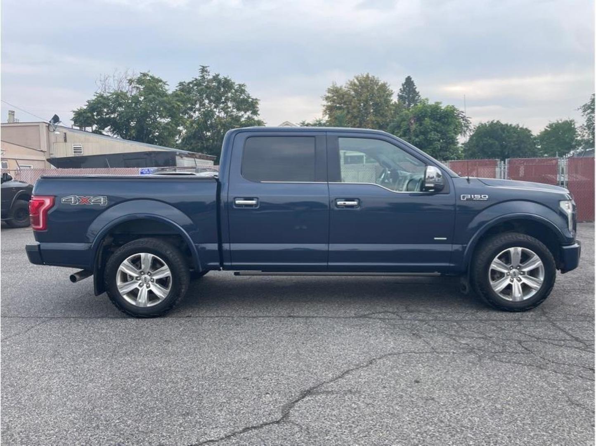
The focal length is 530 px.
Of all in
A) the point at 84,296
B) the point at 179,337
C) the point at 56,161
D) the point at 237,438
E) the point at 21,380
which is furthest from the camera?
the point at 56,161

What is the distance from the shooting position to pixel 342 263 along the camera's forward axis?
5562mm

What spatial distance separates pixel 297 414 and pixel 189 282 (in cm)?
252

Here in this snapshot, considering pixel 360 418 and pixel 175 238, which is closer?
pixel 360 418

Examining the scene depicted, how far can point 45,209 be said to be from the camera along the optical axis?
213 inches

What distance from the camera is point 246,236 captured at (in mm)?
5516

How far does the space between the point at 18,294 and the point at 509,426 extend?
6034 millimetres

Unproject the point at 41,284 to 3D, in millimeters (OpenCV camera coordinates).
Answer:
(-3547, 849, 7379)

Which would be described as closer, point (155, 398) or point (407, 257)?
point (155, 398)

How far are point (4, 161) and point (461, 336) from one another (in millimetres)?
26793

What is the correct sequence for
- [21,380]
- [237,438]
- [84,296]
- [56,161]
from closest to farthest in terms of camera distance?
1. [237,438]
2. [21,380]
3. [84,296]
4. [56,161]

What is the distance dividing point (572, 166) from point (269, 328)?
12.0 meters

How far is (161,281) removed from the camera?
5.53 metres

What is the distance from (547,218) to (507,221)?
0.38 metres

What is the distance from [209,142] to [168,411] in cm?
4623

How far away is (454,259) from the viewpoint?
5551 mm

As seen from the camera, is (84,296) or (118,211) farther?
(84,296)

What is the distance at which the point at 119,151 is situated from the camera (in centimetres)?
3534

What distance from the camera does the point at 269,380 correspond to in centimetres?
389

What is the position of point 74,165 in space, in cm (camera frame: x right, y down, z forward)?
(-922, -235, 2194)

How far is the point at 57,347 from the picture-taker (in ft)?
15.5

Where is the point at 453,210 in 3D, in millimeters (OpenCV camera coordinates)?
(1603, -125, 5480)

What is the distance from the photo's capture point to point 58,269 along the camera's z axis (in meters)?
8.52
